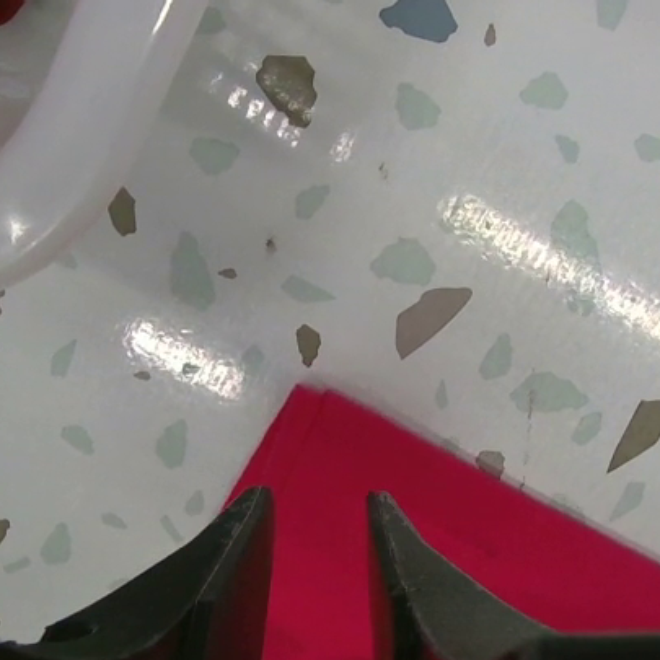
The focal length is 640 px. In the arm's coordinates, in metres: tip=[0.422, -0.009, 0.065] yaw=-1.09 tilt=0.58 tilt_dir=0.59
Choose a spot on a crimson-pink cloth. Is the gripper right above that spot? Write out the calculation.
Crimson-pink cloth: at (330, 452)
Spot straight below the gripper: (334, 435)
Error right in the image ≈ -0.001 m
Error up in the image ≈ -0.005 m
Image right, in the arm's axes = (cos(yaw), sin(yaw)) = (cos(-1.09), sin(-1.09)) = (0.462, -0.887)
Image up, in the arm's axes = (-sin(yaw), cos(yaw)) = (0.887, 0.462)
Move = error right × image right + error up × image up = -0.001 × (0.462, -0.887) + (-0.005) × (0.887, 0.462) = (-0.005, -0.001) m
Goal = tip + move = (0.422, -0.009) + (-0.005, -0.001) = (0.417, -0.010) m
Distance to move = √((-0.005)² + (-0.001)²) = 0.005 m
Lined up (within 0.02 m)? 0.005 < 0.02, so yes
